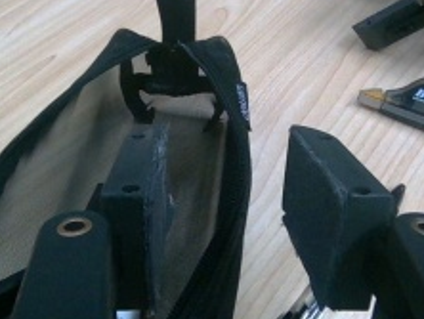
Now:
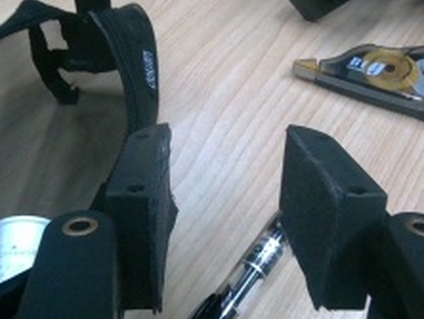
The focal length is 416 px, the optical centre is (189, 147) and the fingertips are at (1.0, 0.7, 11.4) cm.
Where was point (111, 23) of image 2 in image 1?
[203, 55]
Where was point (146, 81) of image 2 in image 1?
[241, 113]
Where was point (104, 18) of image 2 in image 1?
[195, 49]
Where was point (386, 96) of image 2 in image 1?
out of view
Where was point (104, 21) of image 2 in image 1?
[195, 53]
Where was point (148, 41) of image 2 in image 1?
[234, 72]
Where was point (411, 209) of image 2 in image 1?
out of view
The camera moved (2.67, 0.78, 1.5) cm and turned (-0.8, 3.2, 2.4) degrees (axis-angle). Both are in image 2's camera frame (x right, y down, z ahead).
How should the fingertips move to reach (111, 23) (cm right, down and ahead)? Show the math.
Same point in image 1: (203, 55)
Lens distortion: small
Corrected for the turn = (203, 55) rotated by (0.8, -3.2, -2.4) degrees = (176, 49)
Disparity in x = 176 − 111 = 65 px
Pixels from centre = 176 − 189 = -13 px
Depth = (focal length × move right − pixels from centre × move ahead) ÷ disparity = (416 × 2.67 − (-13) × 1.5) ÷ 65 = (1110.72 − (-19.5)) ÷ 65 = 1130.22 ÷ 65 = 17.4 cm
Right of the camera = (x − centre x) × depth ÷ focal length = (111 − 189) × 17.4 ÷ 416 = -3.3 cm
Down from the camera = (y − centre y) × depth ÷ focal length = (23 − 147) × 17.4 ÷ 416 = -5.2 cm
From the fingertips = (right, down, depth) − fingertips = (-3.3, -5.2, 17.4) − (1.0, 0.7, 11.4) = (-4.3, -5.9, 6.0) cm
Between the fingers? no
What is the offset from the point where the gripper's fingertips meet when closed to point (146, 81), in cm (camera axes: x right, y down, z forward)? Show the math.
Same point in image 1: (241, 113)
Lens distortion: small
Corrected for the turn = (241, 113) rotated by (0.8, -3.2, -2.4) degrees = (216, 106)
Disparity in x = 216 − 146 = 70 px
Pixels from centre = 216 − 189 = 27 px
Depth = (focal length × move right − pixels from centre × move ahead) ÷ disparity = (416 × 2.67 − 27 × 1.5) ÷ 70 = (1110.72 − 40.5) ÷ 70 = 1070.22 ÷ 70 = 15.3 cm
Right of the camera = (x − centre x) × depth ÷ focal length = (146 − 189) × 15.3 ÷ 416 = -1.6 cm
Down from the camera = (y − centre y) × depth ÷ focal length = (81 − 147) × 15.3 ÷ 416 = -2.4 cm
From the fingertips = (right, down, depth) − fingertips = (-1.6, -2.4, 15.3) − (1.0, 0.7, 11.4) = (-2.6, -3.1, 3.9) cm
Between the fingers? no
